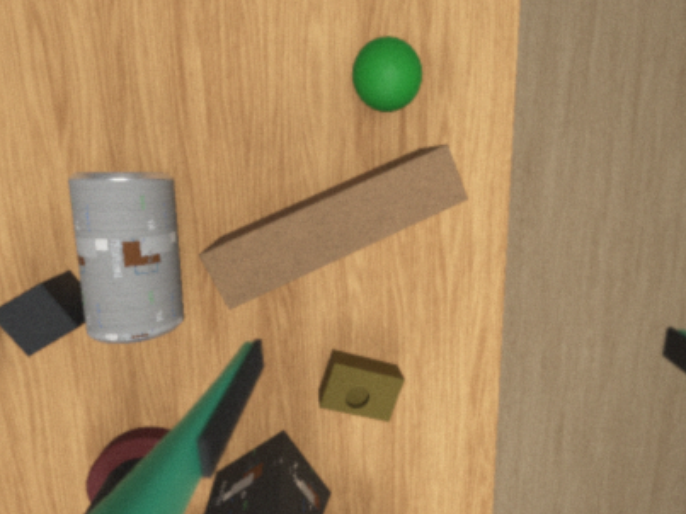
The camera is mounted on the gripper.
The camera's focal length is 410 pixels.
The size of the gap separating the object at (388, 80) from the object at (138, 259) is 157 millimeters.
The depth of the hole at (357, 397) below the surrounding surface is 8 millimeters.
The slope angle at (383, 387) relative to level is 0 degrees.
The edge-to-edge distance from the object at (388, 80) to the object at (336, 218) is 37 millimeters.
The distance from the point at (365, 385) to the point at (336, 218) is 169 millimeters.
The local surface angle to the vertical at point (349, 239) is 90 degrees.
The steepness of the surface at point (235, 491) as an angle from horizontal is 90 degrees.
